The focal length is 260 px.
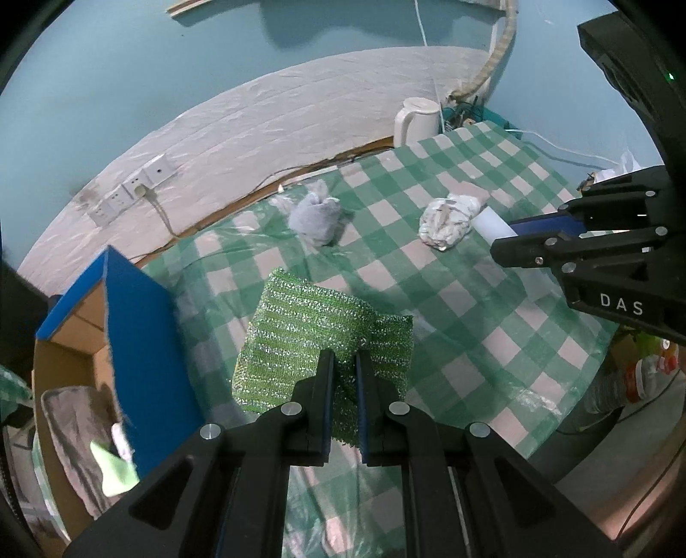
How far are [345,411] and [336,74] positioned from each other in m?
0.860

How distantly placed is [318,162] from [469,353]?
0.850m

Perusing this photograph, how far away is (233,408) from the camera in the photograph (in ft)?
0.677

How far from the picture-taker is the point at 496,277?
264 mm

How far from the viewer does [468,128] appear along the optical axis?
1.195 feet

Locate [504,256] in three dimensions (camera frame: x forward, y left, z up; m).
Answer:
(0.134, -0.097, 0.019)

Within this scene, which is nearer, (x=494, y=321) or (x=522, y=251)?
(x=522, y=251)

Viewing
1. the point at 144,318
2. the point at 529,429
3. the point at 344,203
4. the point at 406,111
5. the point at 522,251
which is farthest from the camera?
the point at 406,111

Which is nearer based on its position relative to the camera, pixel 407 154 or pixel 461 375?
pixel 461 375

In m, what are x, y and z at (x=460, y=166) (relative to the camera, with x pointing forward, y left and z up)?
(0.344, -0.183, 0.188)

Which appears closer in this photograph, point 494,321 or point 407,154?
point 494,321

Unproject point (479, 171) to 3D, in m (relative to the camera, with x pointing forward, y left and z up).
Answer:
(0.339, -0.215, 0.182)

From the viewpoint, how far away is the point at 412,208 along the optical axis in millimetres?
316

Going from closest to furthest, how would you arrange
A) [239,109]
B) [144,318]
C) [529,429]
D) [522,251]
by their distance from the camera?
[522,251] → [529,429] → [144,318] → [239,109]

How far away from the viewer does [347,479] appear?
17.6 centimetres

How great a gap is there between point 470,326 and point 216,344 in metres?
0.255

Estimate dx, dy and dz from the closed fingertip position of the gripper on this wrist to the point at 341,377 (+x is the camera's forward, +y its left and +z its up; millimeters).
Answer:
(-12, 0, -7)

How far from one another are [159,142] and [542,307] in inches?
35.62

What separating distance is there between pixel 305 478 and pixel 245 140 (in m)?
0.827

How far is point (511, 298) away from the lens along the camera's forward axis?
24.8 centimetres

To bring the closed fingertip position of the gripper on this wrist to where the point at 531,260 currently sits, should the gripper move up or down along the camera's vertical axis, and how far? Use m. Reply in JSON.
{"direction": "up", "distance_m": 0.050}

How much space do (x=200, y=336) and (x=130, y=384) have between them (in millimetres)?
107

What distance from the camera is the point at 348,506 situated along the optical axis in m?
0.162

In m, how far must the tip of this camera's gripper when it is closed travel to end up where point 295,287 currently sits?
0.044

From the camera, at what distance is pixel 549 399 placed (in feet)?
0.560

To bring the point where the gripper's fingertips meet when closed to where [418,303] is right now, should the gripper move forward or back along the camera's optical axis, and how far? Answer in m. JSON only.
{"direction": "forward", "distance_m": 0.130}

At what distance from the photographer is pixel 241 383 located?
0.125 metres
